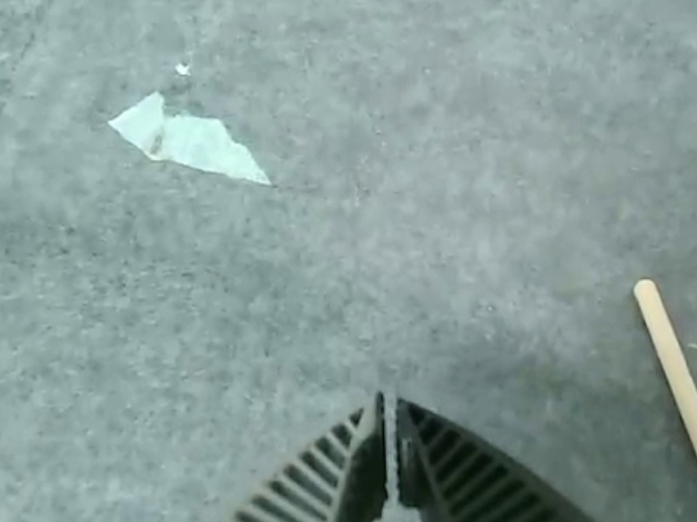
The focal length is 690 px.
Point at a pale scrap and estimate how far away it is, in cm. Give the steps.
Location: (188, 141)
Edges: (123, 111), (269, 178)
Span in pixels = √((269 − 123)² + (178 − 111)²) = 161 px
Physical span ≈ 3.8 cm
Depth = focal length × physical span / span in pixels = 690 × 3.8 / 161 = 16.3 cm
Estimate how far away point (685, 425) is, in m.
0.157
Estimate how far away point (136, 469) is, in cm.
15.1
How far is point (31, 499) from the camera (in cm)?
14.9
